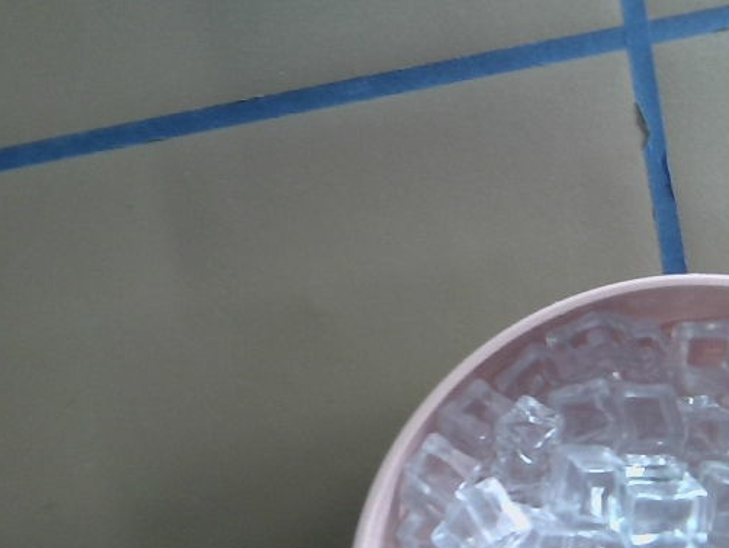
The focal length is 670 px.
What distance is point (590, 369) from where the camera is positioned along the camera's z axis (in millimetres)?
242

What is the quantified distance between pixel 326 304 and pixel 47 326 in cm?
12.6

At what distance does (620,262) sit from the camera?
0.29 metres

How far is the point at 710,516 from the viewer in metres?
0.22

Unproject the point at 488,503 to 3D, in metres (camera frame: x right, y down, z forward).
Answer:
(0.042, 0.078, 0.224)

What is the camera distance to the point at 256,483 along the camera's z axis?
302 mm

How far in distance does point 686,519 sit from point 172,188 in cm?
24.2

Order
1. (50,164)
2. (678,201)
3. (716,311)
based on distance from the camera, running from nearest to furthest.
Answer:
(716,311), (678,201), (50,164)

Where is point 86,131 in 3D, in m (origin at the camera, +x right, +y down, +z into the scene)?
(-0.122, -0.063, 0.307)

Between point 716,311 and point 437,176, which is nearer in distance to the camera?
point 716,311

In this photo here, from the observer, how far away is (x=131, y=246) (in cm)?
30.6

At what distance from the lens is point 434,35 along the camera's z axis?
0.29m

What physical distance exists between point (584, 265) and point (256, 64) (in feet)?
0.55

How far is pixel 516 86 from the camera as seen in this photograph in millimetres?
292

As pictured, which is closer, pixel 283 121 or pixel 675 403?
pixel 675 403

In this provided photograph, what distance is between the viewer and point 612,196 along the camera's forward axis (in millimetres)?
289

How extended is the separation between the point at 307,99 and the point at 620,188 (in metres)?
0.14

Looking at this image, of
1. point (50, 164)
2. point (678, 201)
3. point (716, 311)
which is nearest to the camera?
point (716, 311)

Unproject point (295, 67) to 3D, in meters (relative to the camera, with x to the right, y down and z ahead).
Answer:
(-0.030, -0.090, 0.300)

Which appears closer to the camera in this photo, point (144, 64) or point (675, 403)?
point (675, 403)

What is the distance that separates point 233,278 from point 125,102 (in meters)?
0.09

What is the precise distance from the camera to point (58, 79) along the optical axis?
1.011 feet

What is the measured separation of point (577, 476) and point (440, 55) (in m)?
0.18
